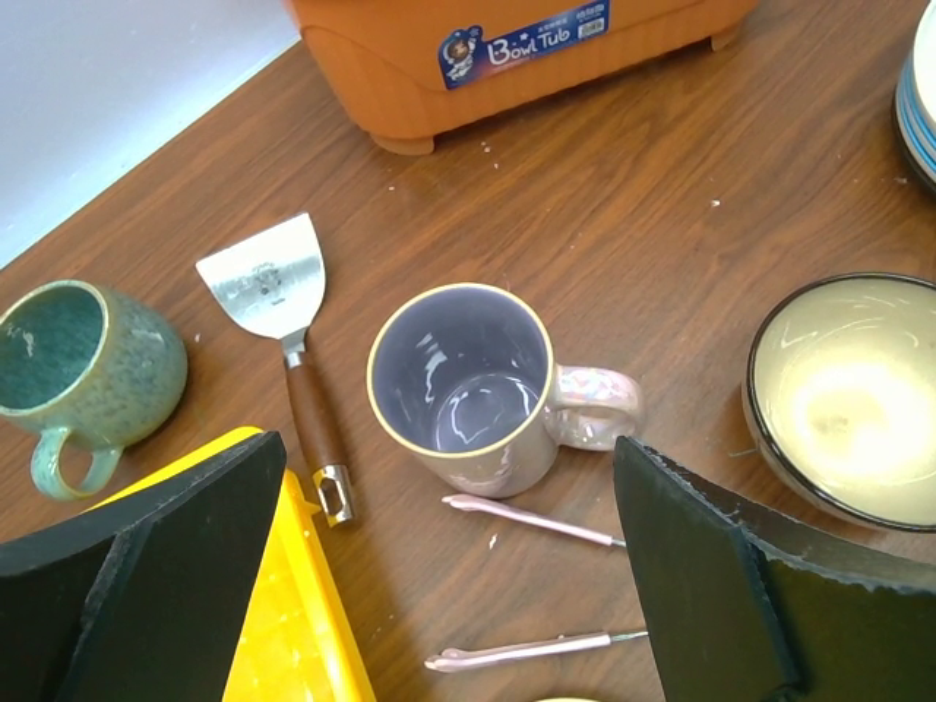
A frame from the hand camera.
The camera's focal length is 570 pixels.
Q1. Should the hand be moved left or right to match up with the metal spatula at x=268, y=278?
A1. The answer is left.

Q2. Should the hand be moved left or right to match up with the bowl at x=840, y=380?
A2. The answer is right.

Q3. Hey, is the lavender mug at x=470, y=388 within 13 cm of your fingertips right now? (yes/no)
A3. No

